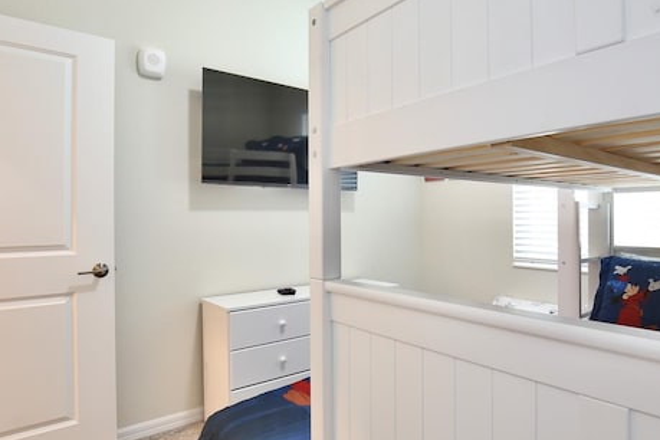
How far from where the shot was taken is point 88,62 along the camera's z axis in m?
2.20

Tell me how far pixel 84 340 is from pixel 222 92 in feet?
4.92

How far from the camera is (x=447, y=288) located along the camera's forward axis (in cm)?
385

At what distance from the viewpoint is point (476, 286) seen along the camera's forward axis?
358 centimetres

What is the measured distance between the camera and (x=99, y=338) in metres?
2.26

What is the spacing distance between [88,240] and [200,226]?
65cm

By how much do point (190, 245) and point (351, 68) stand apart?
1.95 m

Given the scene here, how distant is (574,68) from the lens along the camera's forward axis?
23.6 inches

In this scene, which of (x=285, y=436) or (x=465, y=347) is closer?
(x=465, y=347)

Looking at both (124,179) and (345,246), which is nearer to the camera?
(124,179)

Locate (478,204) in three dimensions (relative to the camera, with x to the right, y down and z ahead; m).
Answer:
(1.21, -0.12, 3.56)

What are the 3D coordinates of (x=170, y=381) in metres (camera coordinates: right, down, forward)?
(-0.91, 0.92, 2.64)

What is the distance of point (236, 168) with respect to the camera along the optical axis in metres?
2.74

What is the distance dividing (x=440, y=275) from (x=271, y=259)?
5.37 feet

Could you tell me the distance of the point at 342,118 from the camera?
1068 mm

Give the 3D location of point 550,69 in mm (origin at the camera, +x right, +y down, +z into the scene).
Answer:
(323, -220, 628)

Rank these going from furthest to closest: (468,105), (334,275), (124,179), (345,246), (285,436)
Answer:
1. (345,246)
2. (124,179)
3. (285,436)
4. (334,275)
5. (468,105)

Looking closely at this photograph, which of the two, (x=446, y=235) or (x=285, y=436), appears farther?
(x=446, y=235)

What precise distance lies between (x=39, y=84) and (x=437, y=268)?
3.10 m

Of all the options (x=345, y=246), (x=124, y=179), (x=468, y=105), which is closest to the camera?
(x=468, y=105)

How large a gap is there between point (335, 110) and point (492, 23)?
1.53 ft

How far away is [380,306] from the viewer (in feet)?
3.27

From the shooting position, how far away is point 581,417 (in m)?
0.64
